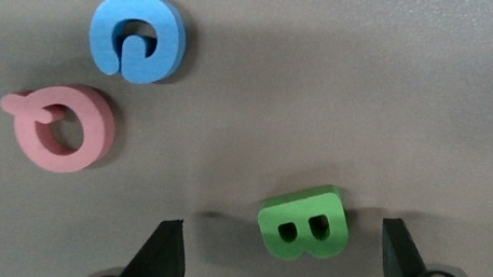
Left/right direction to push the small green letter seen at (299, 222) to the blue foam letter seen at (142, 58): left.
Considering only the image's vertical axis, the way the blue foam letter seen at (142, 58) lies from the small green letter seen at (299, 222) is up.
